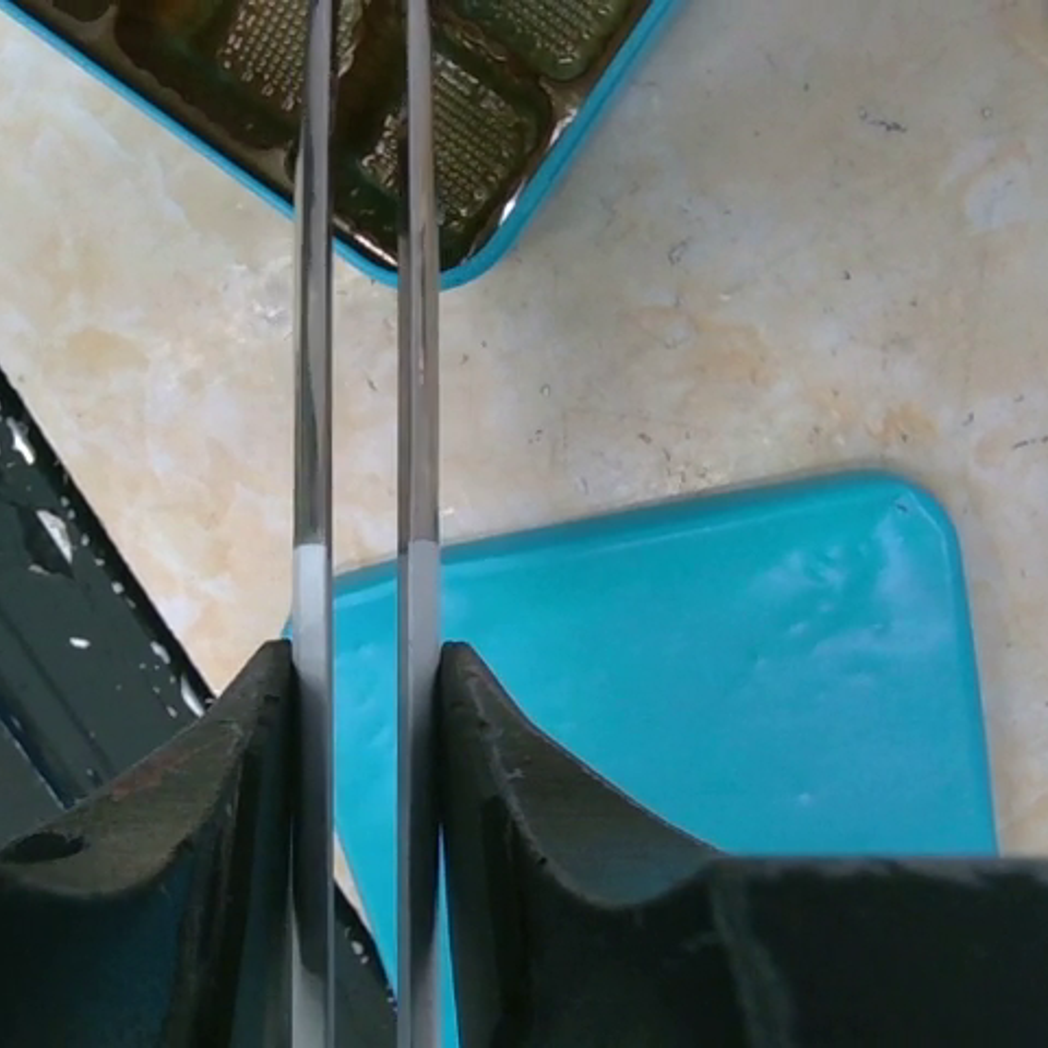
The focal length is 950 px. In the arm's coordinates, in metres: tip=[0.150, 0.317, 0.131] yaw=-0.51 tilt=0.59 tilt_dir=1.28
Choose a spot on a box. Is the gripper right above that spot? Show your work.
Box: pixel (531, 197)
Spot straight below the gripper: (442, 483)
Error right in the picture ≈ 0.021 m
Error up in the picture ≈ 0.071 m
Picture right, in the arm's axes = (cos(yaw), sin(yaw)) = (cos(-0.51), sin(-0.51)) = (0.873, -0.488)
Picture up, in the arm's axes = (-sin(yaw), cos(yaw)) = (0.488, 0.873)
Move = error right × picture right + error up × picture up = 0.021 × (0.873, -0.488) + 0.071 × (0.488, 0.873) = (0.053, 0.052) m
New position = tip + move = (0.150, 0.317) + (0.053, 0.052) = (0.203, 0.369) m
Length of the move = √(0.053² + 0.052²) = 0.074 m
Lined up (within 0.02 m)? 0.074 ≥ 0.02, so no
